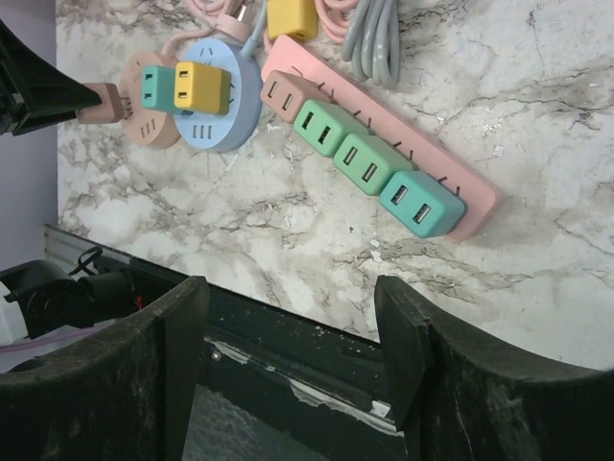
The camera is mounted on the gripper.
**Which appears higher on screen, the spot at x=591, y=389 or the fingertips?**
the fingertips

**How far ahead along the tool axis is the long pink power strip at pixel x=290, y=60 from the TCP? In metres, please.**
0.254

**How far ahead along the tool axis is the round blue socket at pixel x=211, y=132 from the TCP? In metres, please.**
0.262

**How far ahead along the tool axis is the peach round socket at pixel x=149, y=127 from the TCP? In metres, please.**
0.320

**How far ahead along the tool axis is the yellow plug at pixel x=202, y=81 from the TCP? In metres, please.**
0.256

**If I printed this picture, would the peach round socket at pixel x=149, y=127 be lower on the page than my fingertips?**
no

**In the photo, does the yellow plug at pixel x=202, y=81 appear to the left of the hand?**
yes

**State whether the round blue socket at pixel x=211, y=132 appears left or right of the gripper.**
left

